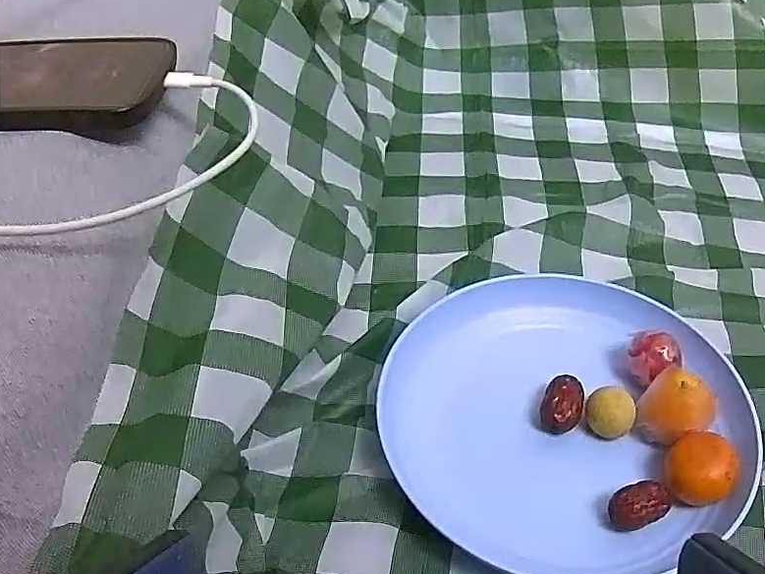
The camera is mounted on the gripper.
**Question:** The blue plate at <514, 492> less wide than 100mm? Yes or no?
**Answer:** no

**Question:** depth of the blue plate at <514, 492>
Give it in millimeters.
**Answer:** 355mm

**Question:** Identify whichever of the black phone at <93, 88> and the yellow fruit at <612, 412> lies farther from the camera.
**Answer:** the yellow fruit

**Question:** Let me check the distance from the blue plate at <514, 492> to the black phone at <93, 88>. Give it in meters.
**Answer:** 0.282m

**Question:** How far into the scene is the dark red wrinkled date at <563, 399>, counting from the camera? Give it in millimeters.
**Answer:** 376mm

